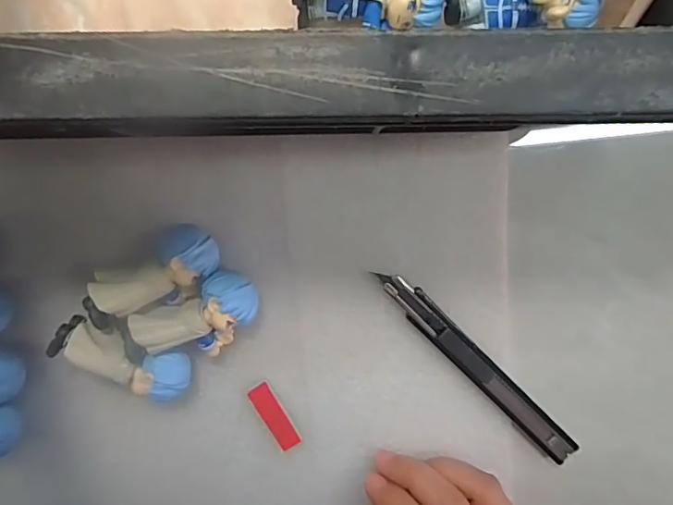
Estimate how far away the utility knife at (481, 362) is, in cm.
27.0
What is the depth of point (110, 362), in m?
0.239
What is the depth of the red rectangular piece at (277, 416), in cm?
26.8
